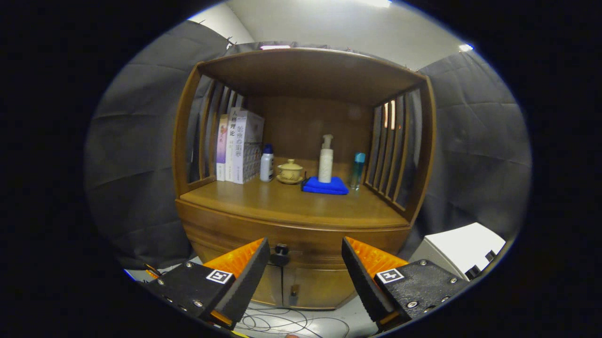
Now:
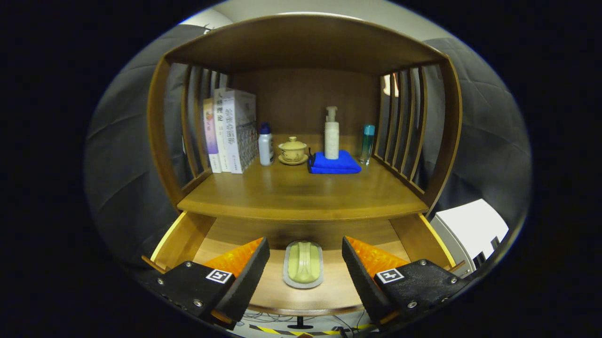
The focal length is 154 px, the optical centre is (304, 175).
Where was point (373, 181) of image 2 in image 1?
[360, 202]
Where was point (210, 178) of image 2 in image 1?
[214, 183]
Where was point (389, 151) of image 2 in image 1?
[377, 178]
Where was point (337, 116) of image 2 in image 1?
[333, 144]
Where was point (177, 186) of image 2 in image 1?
[185, 180]
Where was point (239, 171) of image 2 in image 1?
[240, 181]
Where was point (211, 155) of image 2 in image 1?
[219, 164]
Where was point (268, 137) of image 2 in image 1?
[270, 156]
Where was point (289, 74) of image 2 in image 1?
[296, 103]
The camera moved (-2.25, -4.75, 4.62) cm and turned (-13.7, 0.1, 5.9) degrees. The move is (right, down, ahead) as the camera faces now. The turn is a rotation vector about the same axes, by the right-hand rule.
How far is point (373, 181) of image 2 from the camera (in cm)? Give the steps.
Match in image 1: (360, 202)
Lens distortion: too large to triangulate
Estimated depth: about 35.8 cm
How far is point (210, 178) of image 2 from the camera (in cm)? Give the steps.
Match in image 1: (214, 183)
Lens distortion: too large to triangulate
Estimated depth: about 35.9 cm
